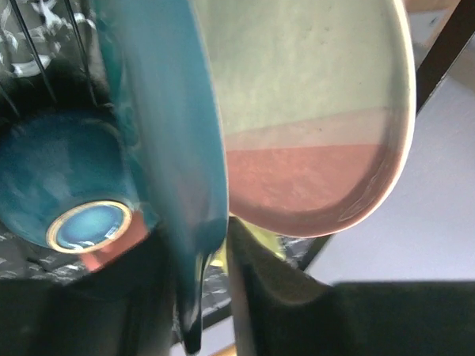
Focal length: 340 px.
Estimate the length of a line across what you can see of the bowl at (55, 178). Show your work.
Physical size ≈ 10.8 cm
Edges: (37, 116), (81, 254)
Size in the image = √((81 - 37)² + (254 - 116)²) = 145 px
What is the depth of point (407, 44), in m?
0.104
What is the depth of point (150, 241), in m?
0.108
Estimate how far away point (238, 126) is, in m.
0.197
